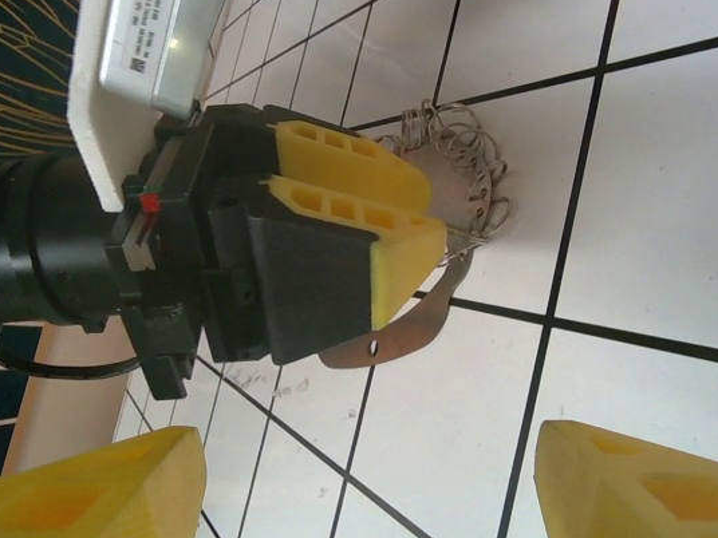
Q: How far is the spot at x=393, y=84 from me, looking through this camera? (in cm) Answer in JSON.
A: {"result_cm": 32.6}
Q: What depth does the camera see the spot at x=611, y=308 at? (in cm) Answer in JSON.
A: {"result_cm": 18.0}
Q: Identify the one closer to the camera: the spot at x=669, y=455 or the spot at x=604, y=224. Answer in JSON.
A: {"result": "spot at x=669, y=455"}
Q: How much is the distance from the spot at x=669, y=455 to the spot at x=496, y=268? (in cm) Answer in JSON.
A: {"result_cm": 15.3}
